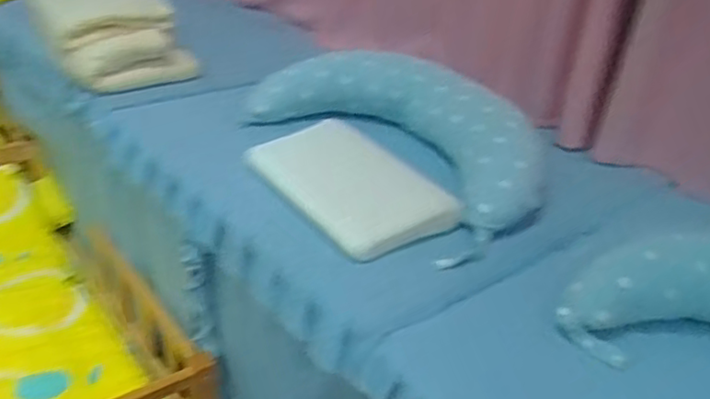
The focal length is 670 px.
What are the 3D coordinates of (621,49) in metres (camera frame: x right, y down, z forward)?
(0.659, -0.372, 1.664)

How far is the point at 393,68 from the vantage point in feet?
5.69

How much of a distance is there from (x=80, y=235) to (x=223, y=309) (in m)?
1.02

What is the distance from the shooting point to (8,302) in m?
1.80

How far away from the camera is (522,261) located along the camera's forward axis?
127.8 cm

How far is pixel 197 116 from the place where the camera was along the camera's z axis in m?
1.74

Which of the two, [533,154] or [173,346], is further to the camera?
[173,346]

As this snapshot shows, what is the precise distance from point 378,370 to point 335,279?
0.22 metres

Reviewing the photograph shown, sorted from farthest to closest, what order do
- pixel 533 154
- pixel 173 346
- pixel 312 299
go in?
1. pixel 173 346
2. pixel 533 154
3. pixel 312 299

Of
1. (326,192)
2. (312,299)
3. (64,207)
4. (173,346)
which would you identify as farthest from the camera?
(64,207)

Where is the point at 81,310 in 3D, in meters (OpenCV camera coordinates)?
(-0.781, 0.317, 1.920)

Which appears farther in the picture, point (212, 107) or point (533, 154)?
point (212, 107)

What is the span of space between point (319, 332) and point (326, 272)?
0.12 m

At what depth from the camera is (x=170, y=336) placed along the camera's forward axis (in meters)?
1.74

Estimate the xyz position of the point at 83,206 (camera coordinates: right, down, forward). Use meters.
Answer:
(-0.879, 0.022, 2.174)

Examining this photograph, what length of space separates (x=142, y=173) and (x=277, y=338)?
57.0 centimetres

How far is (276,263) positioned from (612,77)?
3.268 ft

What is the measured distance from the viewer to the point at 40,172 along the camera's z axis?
2.39 m

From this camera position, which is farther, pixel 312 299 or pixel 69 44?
pixel 69 44

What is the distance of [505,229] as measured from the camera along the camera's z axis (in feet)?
4.40

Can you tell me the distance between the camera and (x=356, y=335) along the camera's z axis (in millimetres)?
1041

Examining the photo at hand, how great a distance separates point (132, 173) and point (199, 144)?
179 mm

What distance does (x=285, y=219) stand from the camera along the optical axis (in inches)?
51.98
